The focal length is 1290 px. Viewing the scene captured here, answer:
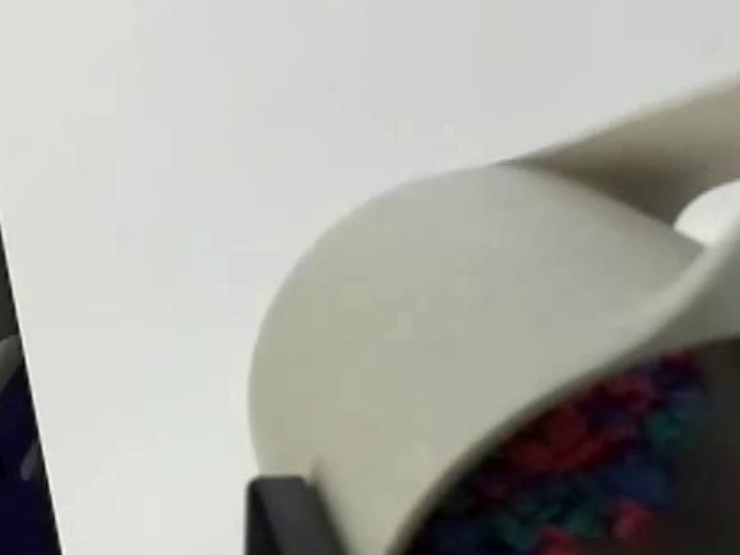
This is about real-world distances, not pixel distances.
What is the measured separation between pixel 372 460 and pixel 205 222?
316mm

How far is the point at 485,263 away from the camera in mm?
168

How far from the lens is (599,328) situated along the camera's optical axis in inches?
5.63

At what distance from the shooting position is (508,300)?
0.157 meters

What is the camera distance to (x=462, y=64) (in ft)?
1.262

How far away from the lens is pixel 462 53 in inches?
15.15

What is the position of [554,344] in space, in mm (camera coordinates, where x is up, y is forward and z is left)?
(-7, 143, -19)

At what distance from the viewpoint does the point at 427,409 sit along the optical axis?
0.148 meters

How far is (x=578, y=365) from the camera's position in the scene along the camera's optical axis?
137mm

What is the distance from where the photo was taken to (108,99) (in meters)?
0.507

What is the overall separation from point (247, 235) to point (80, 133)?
0.379ft

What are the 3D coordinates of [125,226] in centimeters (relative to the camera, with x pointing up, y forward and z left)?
(2.0, 49.4, 9.3)

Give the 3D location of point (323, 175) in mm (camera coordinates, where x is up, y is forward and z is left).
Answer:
(32, 420, 16)

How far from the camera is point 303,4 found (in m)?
0.432
